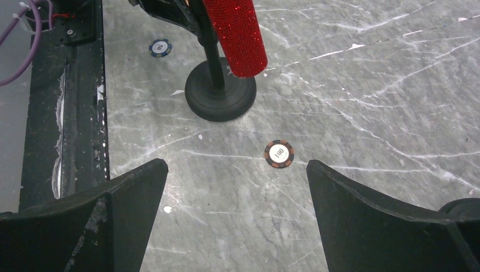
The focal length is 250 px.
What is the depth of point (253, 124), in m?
0.358
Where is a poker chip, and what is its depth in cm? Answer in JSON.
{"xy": [279, 149], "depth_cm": 33.9}
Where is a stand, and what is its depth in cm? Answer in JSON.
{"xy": [221, 94], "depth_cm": 36.1}
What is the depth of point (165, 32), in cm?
44.1
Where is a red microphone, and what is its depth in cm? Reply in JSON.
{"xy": [232, 15], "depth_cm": 19.6}
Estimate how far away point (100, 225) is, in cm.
8.3
